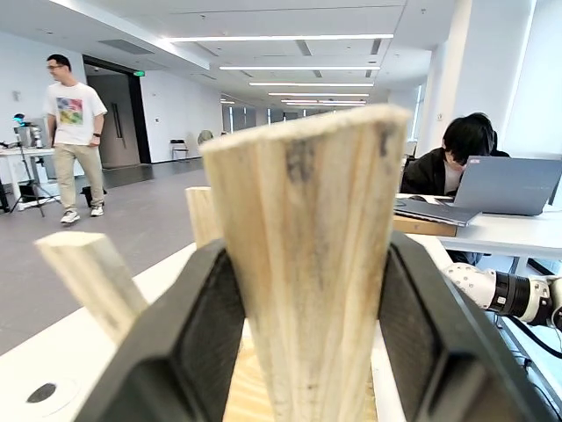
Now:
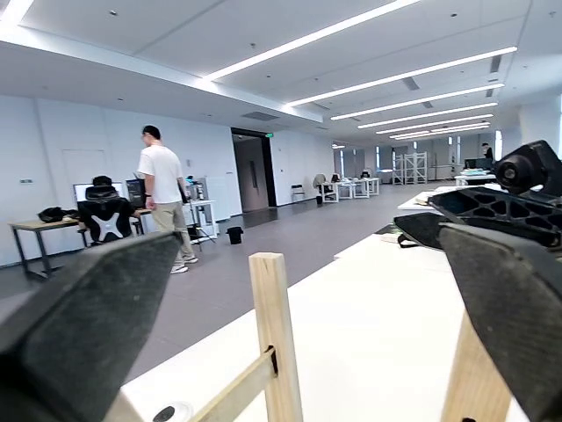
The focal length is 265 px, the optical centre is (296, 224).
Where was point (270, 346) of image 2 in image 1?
moved
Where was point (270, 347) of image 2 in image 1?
moved
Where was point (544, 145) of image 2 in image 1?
moved
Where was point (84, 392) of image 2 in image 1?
on the gripper
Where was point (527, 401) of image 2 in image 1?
on the gripper
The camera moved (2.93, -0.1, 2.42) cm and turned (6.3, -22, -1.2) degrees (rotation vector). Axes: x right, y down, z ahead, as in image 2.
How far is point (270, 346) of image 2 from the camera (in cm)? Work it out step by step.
Same point in image 1: it moved, so can't triangulate
Depth: about 20.9 cm
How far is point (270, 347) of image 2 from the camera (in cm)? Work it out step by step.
Same point in image 1: it moved, so can't triangulate
Depth: about 20.8 cm
